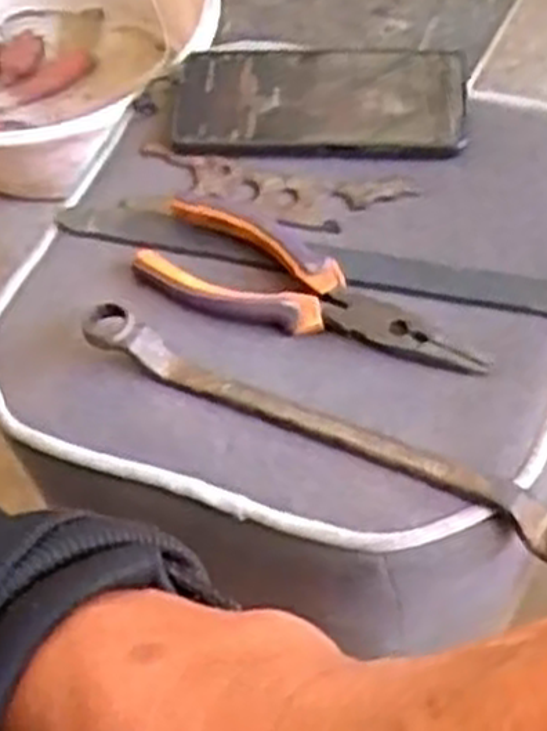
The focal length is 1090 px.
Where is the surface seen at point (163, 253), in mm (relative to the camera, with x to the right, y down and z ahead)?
(-58, -59, 587)

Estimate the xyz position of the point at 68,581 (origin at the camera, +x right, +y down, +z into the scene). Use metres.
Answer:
(-0.044, 0.047, 0.235)

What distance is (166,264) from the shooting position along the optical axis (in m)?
0.572

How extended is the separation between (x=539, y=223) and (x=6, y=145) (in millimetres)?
552

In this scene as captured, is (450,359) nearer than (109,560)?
No

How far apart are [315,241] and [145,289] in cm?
9.3

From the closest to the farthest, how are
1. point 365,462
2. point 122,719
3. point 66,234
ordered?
point 122,719 → point 365,462 → point 66,234

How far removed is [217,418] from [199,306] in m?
0.066

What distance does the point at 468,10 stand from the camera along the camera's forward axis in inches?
42.38

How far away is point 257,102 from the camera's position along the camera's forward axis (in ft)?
2.025

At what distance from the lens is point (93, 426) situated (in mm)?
529

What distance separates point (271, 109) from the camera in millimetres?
617

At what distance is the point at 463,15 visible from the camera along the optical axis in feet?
3.539

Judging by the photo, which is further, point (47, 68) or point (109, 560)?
point (47, 68)

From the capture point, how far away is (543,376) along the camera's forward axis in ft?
1.696

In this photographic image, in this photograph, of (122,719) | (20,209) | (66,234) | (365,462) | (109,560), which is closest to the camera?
(122,719)

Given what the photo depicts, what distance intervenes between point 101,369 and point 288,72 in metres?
0.201

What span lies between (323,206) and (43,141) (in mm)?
444

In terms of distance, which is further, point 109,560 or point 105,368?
point 105,368

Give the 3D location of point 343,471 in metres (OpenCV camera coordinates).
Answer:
(0.032, 0.049, 0.497)

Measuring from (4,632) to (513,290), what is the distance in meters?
0.368

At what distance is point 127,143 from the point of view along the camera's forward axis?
633mm

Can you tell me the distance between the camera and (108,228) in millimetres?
602
